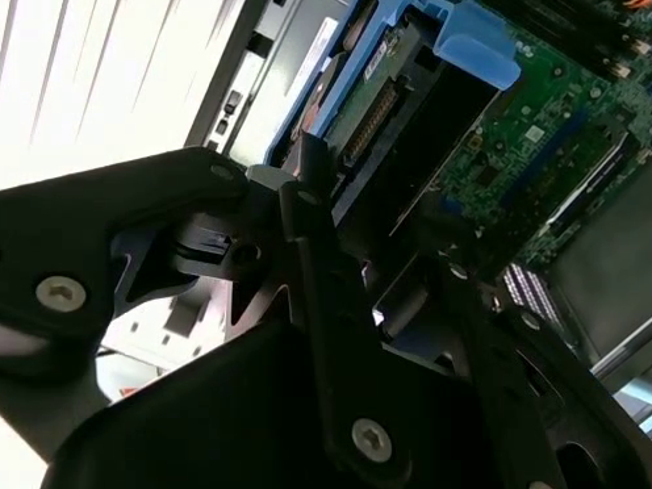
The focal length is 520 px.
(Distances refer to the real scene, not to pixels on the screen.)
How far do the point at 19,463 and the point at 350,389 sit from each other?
43 mm

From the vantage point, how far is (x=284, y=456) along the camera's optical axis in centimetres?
6.7

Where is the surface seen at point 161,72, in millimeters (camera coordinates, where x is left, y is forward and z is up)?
(143, 439, 148)

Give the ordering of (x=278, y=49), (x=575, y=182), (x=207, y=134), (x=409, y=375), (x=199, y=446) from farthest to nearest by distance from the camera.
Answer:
(x=575, y=182)
(x=207, y=134)
(x=278, y=49)
(x=409, y=375)
(x=199, y=446)

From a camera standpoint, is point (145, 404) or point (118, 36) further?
point (118, 36)

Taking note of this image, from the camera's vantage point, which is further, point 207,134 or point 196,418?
point 207,134

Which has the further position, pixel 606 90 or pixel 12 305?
pixel 606 90

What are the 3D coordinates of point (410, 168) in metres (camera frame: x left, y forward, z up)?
(-0.021, 0.128, 0.019)

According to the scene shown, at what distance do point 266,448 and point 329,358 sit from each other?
0.015 metres

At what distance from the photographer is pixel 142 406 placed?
0.064 m

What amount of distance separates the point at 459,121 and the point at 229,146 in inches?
8.10

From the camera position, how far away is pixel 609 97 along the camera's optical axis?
0.429 m

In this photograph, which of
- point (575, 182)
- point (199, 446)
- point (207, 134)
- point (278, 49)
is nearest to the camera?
point (199, 446)

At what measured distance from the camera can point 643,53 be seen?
39.4cm

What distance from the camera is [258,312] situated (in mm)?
101

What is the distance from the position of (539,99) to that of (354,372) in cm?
42.0

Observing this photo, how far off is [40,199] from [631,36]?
1.476 ft

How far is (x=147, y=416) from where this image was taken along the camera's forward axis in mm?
63

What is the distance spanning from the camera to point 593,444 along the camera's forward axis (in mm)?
98

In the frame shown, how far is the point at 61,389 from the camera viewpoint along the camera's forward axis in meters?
0.069

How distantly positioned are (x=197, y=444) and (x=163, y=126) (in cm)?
44.5

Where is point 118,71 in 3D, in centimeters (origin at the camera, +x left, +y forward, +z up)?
(17.9, 43.9, 15.0)

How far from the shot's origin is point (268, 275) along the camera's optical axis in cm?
10.3
